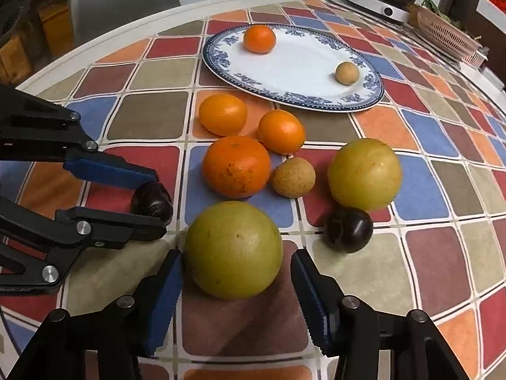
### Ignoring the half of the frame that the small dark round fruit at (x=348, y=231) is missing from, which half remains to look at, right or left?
right

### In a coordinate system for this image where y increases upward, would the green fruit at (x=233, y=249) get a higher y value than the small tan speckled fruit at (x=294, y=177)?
no

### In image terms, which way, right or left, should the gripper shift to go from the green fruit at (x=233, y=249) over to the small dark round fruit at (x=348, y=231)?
right

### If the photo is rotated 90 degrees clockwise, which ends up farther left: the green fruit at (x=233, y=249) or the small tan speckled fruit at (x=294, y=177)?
the green fruit

